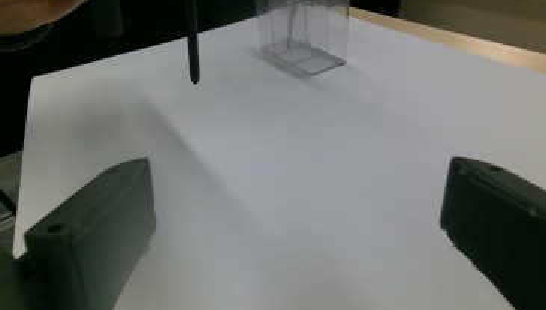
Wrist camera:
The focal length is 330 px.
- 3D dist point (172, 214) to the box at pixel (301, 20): 251 millimetres.
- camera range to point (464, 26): 1394 millimetres.
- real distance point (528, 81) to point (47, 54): 1258 millimetres.
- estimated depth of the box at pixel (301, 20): 359 millimetres.
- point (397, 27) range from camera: 543 millimetres.
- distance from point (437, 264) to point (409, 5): 1663 millimetres.
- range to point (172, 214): 242 millimetres.
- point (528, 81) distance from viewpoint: 329 millimetres.
